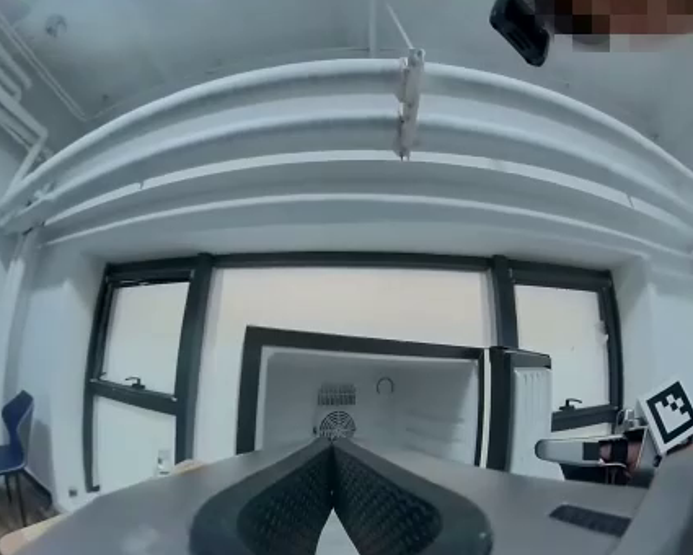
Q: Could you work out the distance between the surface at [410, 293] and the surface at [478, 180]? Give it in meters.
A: 0.649
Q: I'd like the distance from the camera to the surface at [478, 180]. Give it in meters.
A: 1.093
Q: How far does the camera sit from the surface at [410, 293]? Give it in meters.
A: 1.302
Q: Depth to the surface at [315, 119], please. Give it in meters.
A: 0.851
